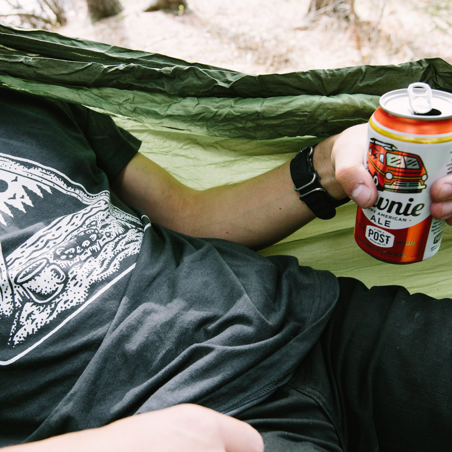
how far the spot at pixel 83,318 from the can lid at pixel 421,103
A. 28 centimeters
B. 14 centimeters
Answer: A
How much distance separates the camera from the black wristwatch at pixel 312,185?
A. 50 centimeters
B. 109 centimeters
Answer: A
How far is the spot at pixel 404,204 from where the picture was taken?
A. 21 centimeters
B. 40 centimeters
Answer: B
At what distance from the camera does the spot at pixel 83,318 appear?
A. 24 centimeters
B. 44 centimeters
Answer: B
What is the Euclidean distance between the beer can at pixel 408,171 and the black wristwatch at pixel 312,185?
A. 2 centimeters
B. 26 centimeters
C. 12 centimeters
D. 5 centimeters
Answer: C
